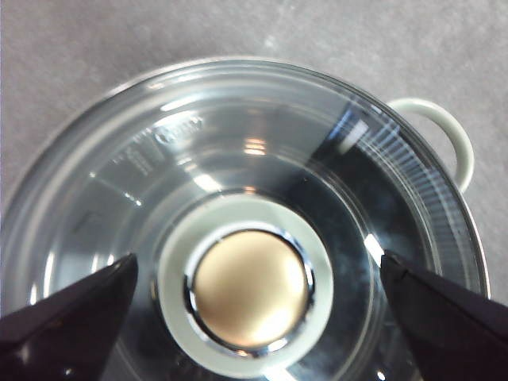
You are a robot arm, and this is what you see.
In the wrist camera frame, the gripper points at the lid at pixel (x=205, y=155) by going up.
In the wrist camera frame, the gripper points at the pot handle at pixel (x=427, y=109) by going up.
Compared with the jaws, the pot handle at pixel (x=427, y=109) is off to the right.
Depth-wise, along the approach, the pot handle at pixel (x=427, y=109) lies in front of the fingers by 12.0 cm.
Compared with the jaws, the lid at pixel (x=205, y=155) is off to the left.
